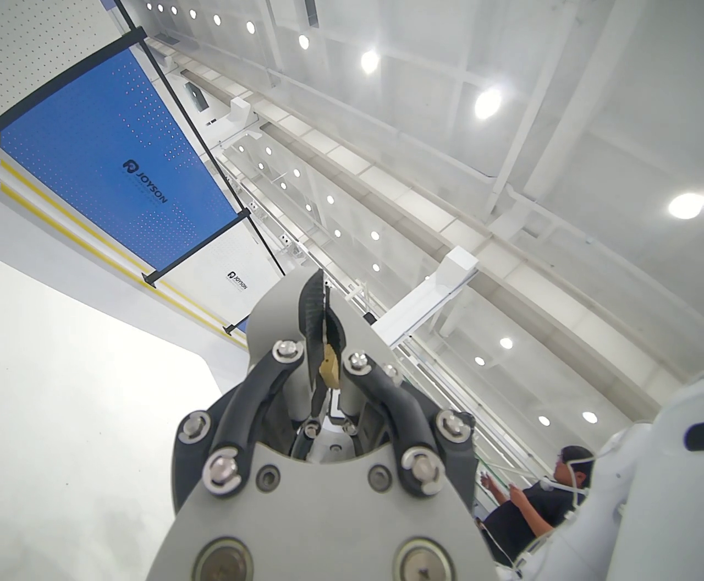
Determine the additional camera distance of the point at (x=138, y=31) over the point at (x=136, y=483). Report lengths in metres. Digits only. 1.00
What distance separates the point at (x=136, y=483) from the point at (x=300, y=180)? Report lengths in metres. Digits only. 8.87
Can you see whether the point at (x=100, y=186) or the point at (x=91, y=39) is farther from the camera? point at (x=100, y=186)
Assess if the point at (x=300, y=180) is at a larger distance from the camera than the point at (x=441, y=386). Yes or no? Yes.
Distance from the point at (x=138, y=31) to the point at (x=441, y=386)? Report lengths in metres. Digits only. 8.19
what is distance of the point at (x=181, y=138) to the camera
Report lengths in metres. Digits only. 1.83
So how far is the point at (x=100, y=186) from the point at (x=91, y=39)? Report lengths in metres. Digits only. 0.85
